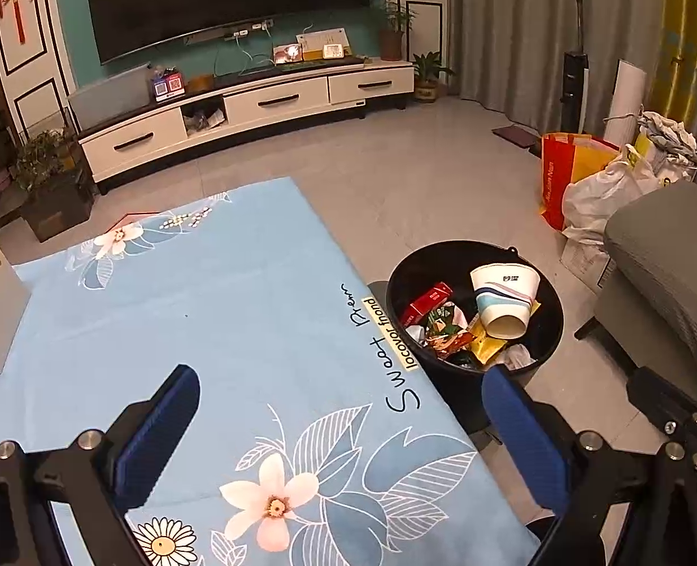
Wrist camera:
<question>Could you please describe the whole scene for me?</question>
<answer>This is a living room seen from above a table covered with a light blue floral cloth, with gripper fingers visible at the lower edges. Beside the table is a black bin holding a paper cup and colourful wrappers, and some bags sit on the floor near a grey seat. In the background, a long white cabinet stands beneath a wall-mounted television, with potted plants nearby.</answer>
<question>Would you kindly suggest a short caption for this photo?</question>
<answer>Robot gripper in a living room</answer>
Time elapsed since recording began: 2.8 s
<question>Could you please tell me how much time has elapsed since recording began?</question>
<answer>2.8 seconds have elapsed since recording began.</answer>
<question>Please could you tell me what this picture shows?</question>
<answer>It shows a home living room with a cloth-covered table, a filled black bin and a TV cabinet, viewed from behind a pair of gripper fingers.</answer>
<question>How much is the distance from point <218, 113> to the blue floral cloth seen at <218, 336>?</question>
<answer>about 67.2 inches</answer>
